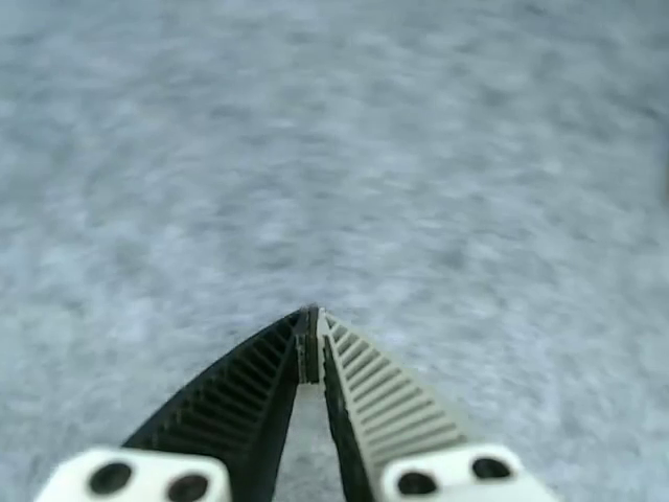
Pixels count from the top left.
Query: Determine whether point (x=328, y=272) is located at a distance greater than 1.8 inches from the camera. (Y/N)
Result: Y
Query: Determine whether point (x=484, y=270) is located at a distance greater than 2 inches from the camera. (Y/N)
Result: Y
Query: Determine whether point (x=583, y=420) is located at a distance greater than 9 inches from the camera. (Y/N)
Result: N
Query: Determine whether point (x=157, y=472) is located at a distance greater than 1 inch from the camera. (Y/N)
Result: Y
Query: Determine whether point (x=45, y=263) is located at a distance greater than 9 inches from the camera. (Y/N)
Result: N
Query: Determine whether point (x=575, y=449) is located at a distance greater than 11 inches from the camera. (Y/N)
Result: N
